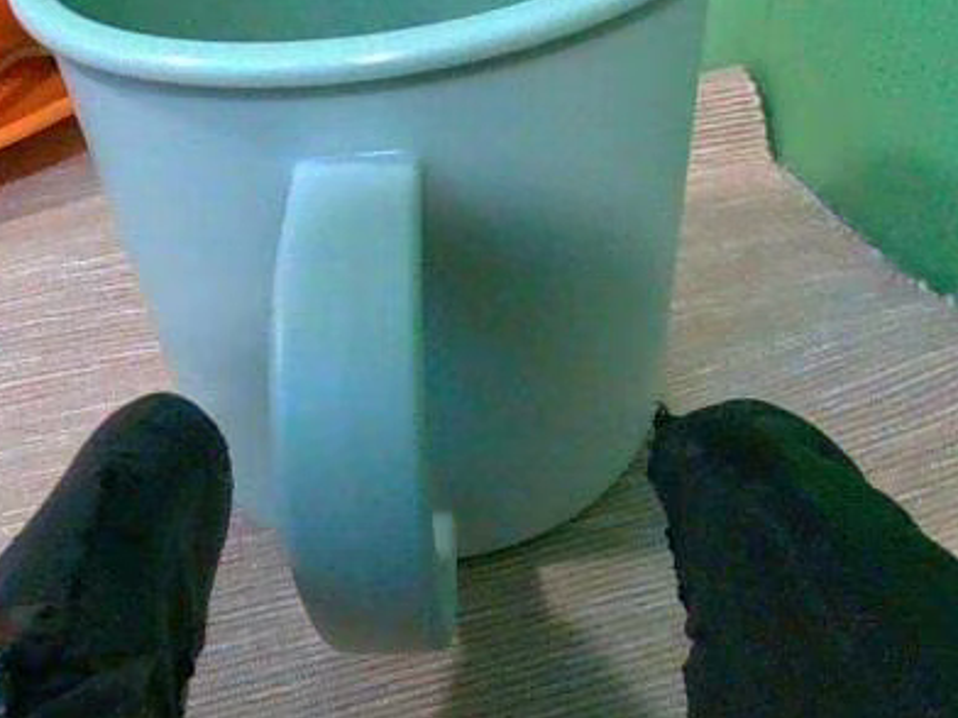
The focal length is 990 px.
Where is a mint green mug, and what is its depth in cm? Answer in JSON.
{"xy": [377, 52], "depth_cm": 8.7}
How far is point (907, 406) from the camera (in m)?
0.14
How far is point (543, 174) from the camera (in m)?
0.10
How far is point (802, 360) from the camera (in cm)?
15.1
